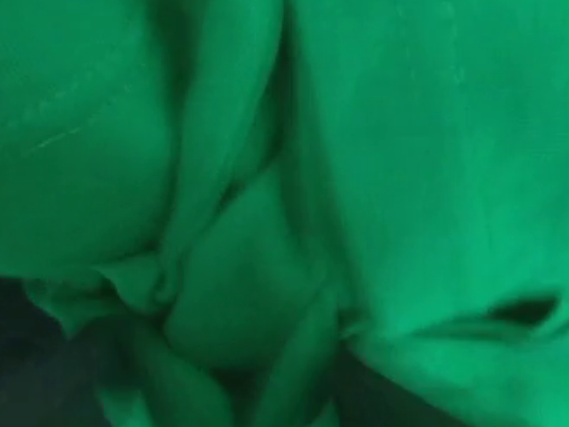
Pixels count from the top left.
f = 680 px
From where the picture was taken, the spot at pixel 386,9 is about 11.0 cm away.
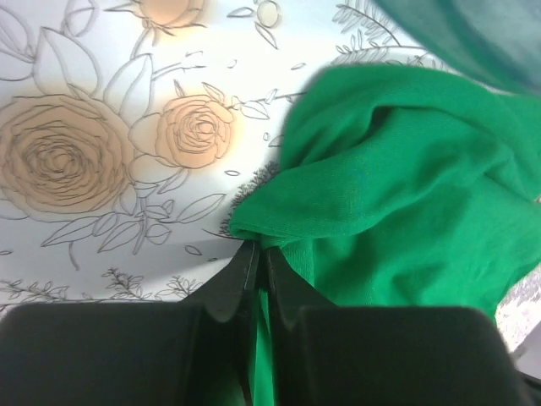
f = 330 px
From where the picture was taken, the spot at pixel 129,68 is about 9.4 cm away.
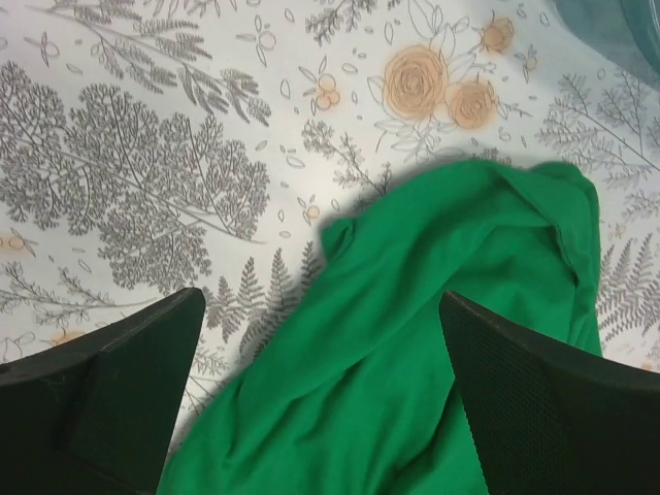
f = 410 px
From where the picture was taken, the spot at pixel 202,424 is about 27.2 cm away.
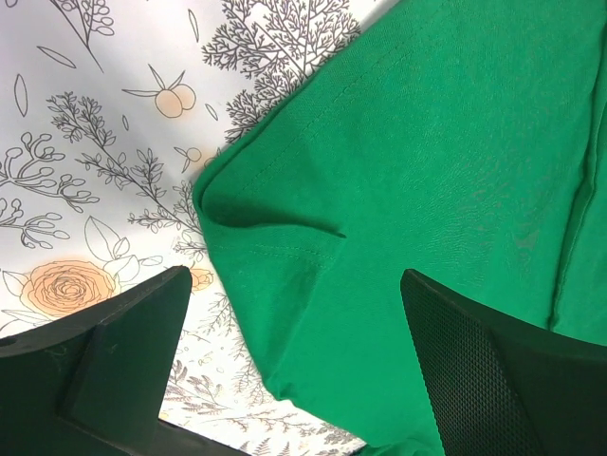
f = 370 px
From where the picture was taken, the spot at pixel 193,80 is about 13.7 cm away.
